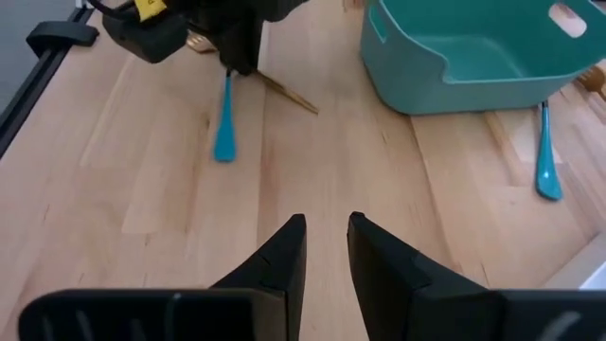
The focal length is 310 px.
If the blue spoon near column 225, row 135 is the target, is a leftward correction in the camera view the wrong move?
No
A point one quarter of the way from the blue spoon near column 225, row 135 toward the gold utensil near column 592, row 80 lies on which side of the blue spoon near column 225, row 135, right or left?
Right
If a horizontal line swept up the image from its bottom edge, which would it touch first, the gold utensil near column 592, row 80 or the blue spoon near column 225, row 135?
The blue spoon
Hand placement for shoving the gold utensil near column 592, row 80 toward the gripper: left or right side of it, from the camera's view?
Right
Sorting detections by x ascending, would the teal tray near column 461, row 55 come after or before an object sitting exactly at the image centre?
After
